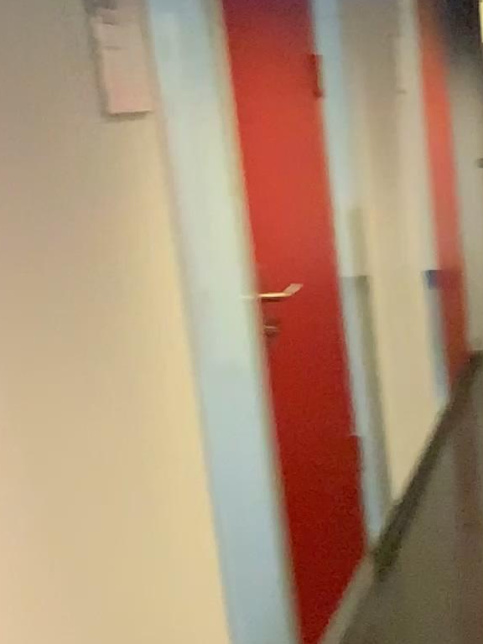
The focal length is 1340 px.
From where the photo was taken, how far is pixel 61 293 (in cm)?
213

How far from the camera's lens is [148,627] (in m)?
2.37

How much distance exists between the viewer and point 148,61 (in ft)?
8.56

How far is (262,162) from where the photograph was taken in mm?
3477

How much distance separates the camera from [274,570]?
10.6 feet

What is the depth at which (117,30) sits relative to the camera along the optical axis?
2.46 metres

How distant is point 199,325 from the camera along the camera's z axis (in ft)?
9.37

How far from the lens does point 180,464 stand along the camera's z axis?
2.62m
